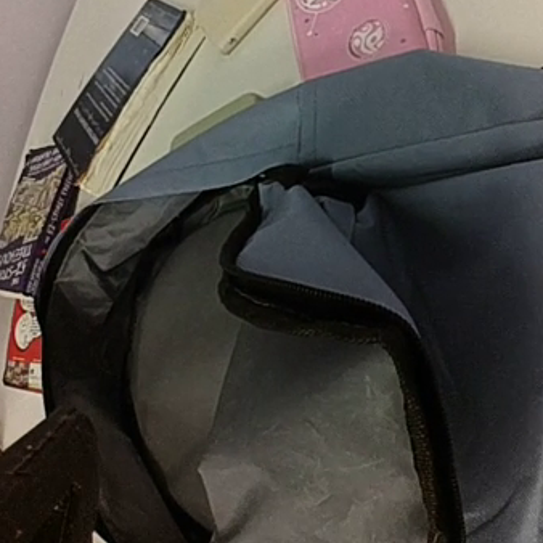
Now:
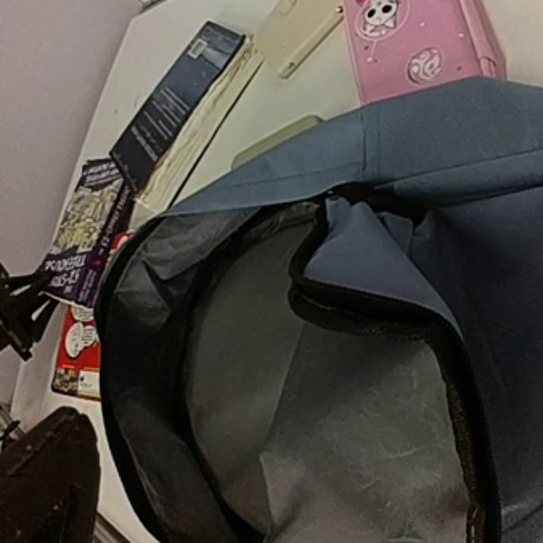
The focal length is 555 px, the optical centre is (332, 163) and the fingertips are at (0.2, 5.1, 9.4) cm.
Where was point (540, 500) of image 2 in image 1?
[496, 509]
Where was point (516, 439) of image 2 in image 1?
[469, 444]
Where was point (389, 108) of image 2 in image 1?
[327, 85]
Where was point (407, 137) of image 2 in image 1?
[346, 116]
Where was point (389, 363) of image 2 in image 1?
[338, 368]
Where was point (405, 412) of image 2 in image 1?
[359, 421]
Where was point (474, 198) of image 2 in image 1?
[418, 181]
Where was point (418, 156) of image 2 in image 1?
[357, 136]
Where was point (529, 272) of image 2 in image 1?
[478, 262]
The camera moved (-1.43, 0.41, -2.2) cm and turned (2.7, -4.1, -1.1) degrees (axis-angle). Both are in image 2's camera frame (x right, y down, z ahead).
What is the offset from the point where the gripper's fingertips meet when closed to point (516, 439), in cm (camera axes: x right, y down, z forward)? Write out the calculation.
In image 1: (469, 444)
Lens distortion: too large to triangulate
Depth ~ 23.2 cm
Right of the camera ~ 8.8 cm
Down from the camera ~ 13.2 cm
From the fingertips = (right, down, depth) - fingertips = (8.8, 13.2, 23.2) - (0.2, 5.1, 9.4) = (8.6, 8.1, 13.8) cm
Would the fingertips close on that exact spot? no
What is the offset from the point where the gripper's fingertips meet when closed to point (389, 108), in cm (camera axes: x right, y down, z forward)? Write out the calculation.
In image 1: (327, 85)
Lens distortion: small
With the camera's turn undone = (327, 85) rotated by (-2.7, 4.1, 1.1) degrees = (368, 112)
Parallax in x = 368 - 389 = -21 px
Pixels from centre = 368 - 332 = 36 px
Depth = (focal length * move right - pixels from centre * move ahead) / parallax = (555 * (-1.43) - 36 * (-2.2)) / (-21) = (-793.65 - (-79.2)) / (-21) = -714.45 / (-21) = 34.0 cm
Right of the camera = (x - centre x) * depth / focal length = (389 - 332) * 34.0 / 555 = 3.5 cm
Down from the camera = (y - centre y) * depth / focal length = (108 - 163) * 34.0 / 555 = -3.4 cm
From the fingertips = (right, down, depth) - fingertips = (3.5, -3.4, 34.0) - (0.2, 5.1, 9.4) = (3.3, -8.5, 24.6) cm
Would the fingertips close on that exact spot? no
